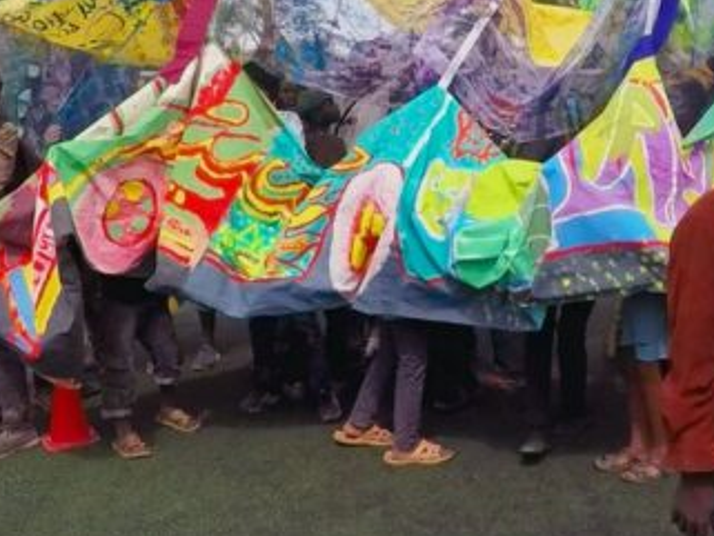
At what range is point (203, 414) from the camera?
5751 mm

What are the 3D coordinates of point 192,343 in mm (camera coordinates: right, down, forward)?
(-1073, 493, 7209)

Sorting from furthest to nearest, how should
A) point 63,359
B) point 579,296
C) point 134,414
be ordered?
1. point 134,414
2. point 63,359
3. point 579,296

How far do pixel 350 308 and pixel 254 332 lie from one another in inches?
27.0

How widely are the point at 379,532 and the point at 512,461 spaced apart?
0.92 m

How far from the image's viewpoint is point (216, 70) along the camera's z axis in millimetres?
5050

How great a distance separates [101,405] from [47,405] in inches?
15.9

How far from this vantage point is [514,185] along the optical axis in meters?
4.52

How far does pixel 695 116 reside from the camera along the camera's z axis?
458 cm

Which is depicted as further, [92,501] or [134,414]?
[134,414]

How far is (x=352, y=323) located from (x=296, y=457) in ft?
3.20

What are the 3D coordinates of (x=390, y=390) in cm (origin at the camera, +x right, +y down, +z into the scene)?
(19, 64, 557)

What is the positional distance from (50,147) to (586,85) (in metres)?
2.64

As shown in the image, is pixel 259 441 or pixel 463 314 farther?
pixel 259 441

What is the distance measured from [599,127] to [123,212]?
2207mm

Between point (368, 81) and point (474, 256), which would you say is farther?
point (368, 81)

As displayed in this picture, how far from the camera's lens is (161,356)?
5.72m

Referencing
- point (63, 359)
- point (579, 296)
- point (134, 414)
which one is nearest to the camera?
point (579, 296)

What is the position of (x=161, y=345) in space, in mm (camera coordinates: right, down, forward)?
(-1012, 401, 5731)

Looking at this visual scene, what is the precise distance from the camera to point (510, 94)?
17.2 ft

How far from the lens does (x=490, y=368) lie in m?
6.24

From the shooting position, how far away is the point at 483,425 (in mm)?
5338

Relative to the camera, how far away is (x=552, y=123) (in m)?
5.14
